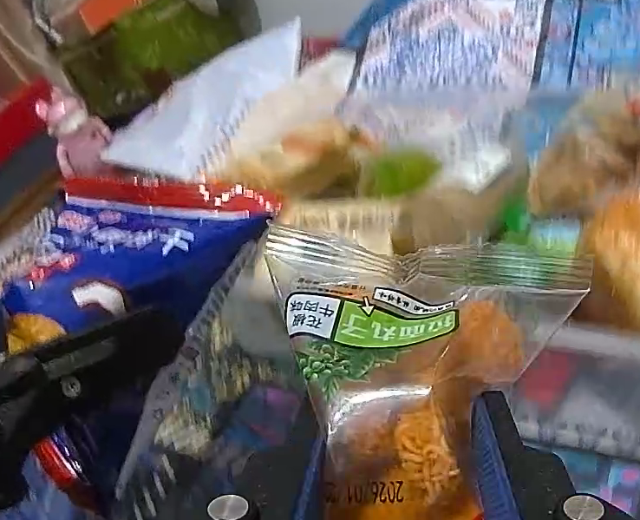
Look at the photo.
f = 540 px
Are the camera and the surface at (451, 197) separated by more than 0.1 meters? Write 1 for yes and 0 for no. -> 1
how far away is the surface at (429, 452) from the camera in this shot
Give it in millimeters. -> 106 millimeters
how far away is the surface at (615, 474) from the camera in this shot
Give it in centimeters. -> 17.3 centimeters
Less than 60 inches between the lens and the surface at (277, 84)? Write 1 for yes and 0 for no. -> 1
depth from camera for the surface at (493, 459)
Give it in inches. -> 3.5 inches
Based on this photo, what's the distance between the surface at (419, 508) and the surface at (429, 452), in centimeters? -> 1.2 centimeters
